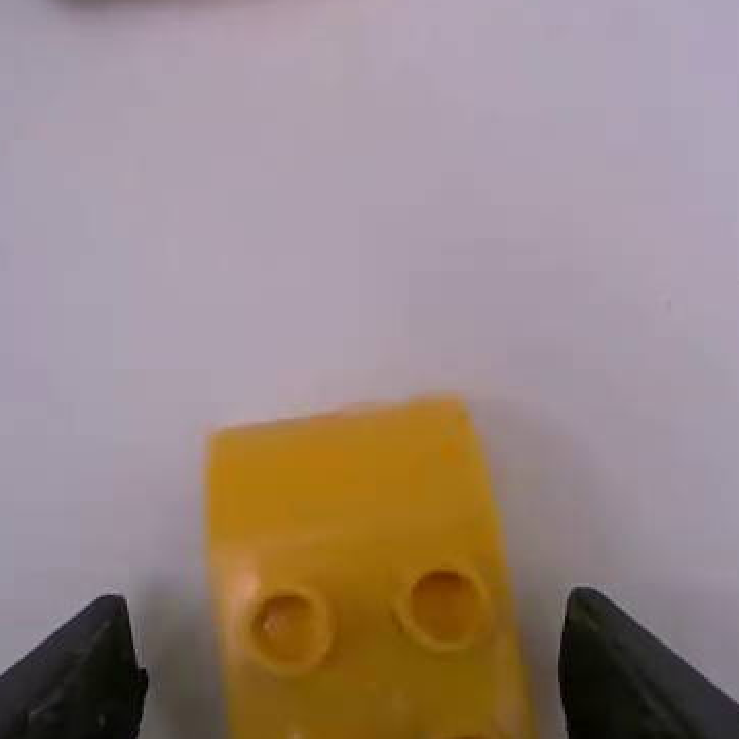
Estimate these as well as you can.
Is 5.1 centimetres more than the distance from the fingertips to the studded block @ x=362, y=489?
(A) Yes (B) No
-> (A)
